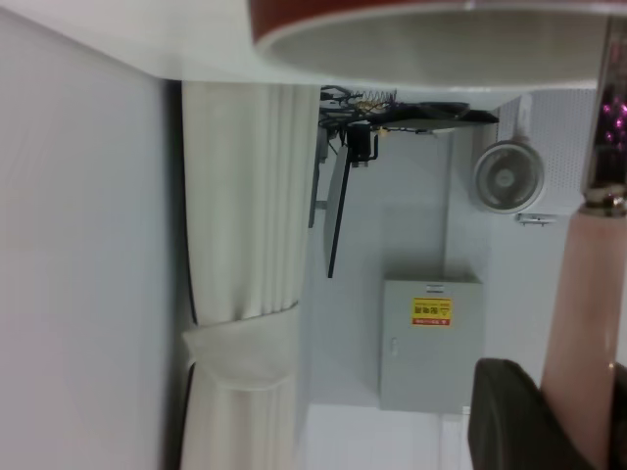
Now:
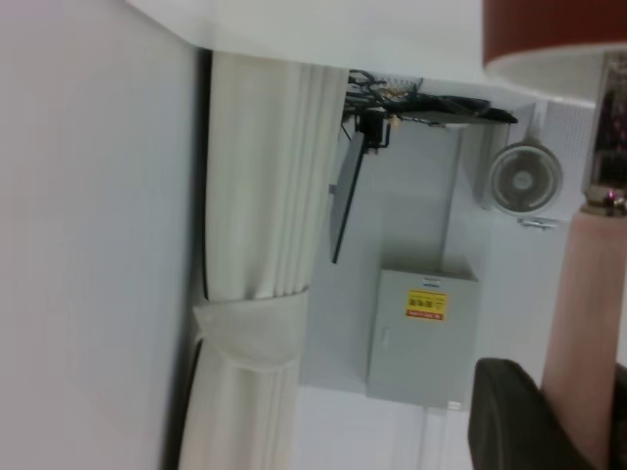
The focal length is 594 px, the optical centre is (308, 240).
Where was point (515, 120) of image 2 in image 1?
[497, 120]
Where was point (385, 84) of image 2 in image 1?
[362, 97]
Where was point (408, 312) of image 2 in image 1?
[414, 321]
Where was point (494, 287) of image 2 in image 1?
[497, 288]
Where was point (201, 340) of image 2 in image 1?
[193, 365]
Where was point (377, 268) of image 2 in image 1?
[380, 279]
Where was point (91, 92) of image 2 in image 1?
[51, 131]
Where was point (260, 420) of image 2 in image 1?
[258, 440]
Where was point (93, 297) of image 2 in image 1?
[71, 330]
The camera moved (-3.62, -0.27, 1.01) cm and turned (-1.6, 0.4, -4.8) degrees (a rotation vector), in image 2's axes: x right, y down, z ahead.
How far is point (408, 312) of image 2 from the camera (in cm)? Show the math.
Same point in image 1: (414, 321)
Lens distortion: small
Corrected for the turn = (414, 321) rotated by (1.6, -0.4, 4.8) degrees = (403, 312)
Parallax in x = 403 - 408 = -5 px, too small to triangulate
Depth by eye ~ 436.0 cm
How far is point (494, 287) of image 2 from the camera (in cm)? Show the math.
Same point in image 1: (497, 288)
Lens distortion: small
Corrected for the turn = (497, 288) rotated by (1.6, -0.4, 4.8) degrees = (488, 287)
Parallax in x = 488 - 494 = -6 px, too small to triangulate
Depth by eye ~ 414.7 cm
